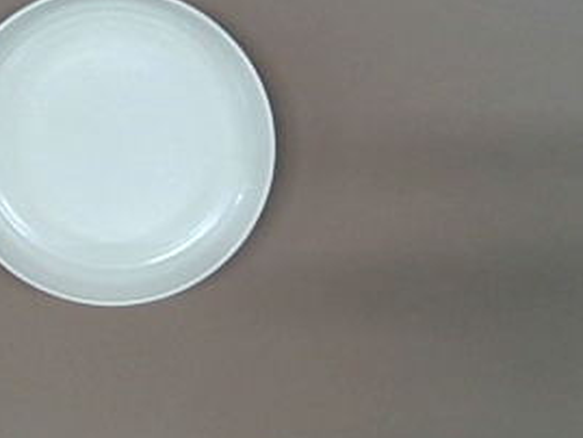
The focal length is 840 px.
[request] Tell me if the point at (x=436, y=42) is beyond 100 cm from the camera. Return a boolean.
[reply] false
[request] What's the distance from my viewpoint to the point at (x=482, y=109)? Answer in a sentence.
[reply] From the viewpoint of this photo, the point at (x=482, y=109) is 54.5 cm away.
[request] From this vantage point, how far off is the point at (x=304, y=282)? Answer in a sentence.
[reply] Looking through the camera, the point at (x=304, y=282) is about 56.4 cm away.
